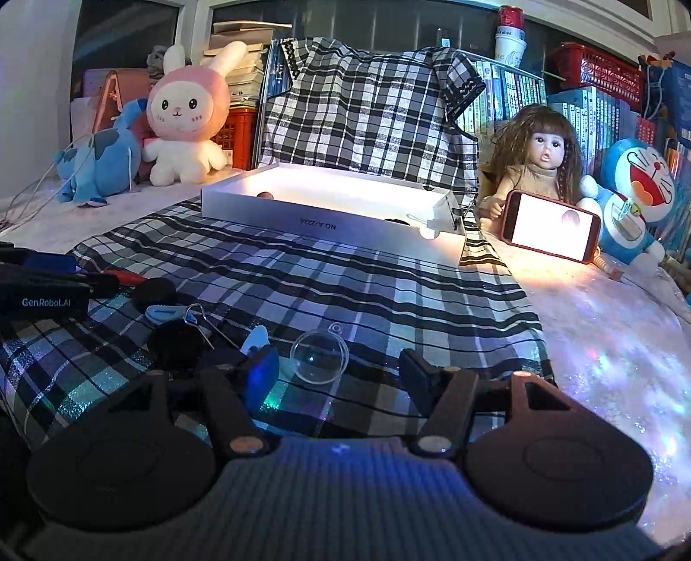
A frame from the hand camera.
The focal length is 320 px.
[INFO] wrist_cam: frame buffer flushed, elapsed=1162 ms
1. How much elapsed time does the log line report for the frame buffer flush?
1162 ms
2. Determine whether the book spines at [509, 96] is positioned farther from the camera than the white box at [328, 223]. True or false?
True.
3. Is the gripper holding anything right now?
No, its jaws are open and not gripping anything.
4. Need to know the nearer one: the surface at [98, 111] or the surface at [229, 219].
The surface at [229, 219].
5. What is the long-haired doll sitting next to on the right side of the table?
A blue and white cartoon cat plush
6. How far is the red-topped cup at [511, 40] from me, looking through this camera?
Roughly 500mm.
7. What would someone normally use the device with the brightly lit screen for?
It looks like a smartphone, normally used for calls, messages and watching videos.
